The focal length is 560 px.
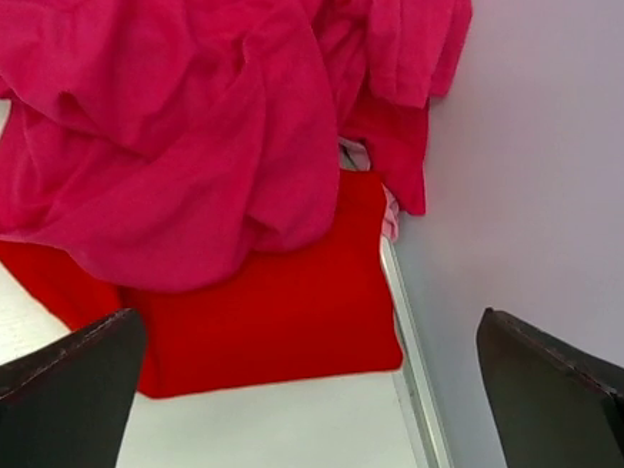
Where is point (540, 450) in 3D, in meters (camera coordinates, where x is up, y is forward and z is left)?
(-0.042, 0.107, -0.044)

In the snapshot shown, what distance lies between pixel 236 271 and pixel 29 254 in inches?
5.25

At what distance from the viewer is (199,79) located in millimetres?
339

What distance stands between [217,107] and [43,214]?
0.120 m

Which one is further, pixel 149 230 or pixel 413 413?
pixel 413 413

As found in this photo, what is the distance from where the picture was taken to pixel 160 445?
1.181 ft

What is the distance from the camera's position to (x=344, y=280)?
0.425 m

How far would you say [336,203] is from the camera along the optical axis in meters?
0.408

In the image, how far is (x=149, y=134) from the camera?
13.07 inches

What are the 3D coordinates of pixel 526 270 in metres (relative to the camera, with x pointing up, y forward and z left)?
(-0.025, 0.380, -0.144)

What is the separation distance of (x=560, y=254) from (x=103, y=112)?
284mm

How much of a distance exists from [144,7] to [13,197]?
0.441 feet

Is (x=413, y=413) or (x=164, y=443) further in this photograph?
(x=413, y=413)

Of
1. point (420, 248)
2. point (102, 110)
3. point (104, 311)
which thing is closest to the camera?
point (102, 110)

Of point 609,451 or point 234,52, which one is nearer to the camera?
point 609,451

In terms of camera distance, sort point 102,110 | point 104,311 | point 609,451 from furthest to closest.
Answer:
point 104,311
point 102,110
point 609,451

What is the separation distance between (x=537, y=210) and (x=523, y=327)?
10.20 inches

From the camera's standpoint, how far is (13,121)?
329mm

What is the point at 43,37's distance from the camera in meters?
0.291

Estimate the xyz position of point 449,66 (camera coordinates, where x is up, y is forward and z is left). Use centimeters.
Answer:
(11.8, 39.7, -9.6)

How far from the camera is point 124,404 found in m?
0.135

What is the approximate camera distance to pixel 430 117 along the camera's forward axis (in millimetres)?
439

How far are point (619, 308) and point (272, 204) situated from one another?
219 millimetres
